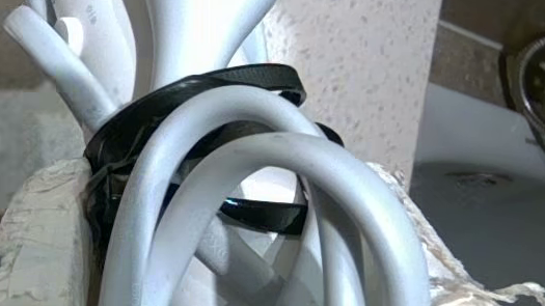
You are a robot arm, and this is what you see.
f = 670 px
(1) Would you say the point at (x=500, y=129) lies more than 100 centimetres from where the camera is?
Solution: nope
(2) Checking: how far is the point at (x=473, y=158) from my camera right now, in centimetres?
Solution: 72.2
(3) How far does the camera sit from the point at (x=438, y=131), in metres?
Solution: 0.689
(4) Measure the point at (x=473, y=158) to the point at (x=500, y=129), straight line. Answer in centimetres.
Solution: 4.1
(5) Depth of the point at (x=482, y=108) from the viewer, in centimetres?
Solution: 72.2
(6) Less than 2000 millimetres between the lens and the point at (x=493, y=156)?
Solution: yep
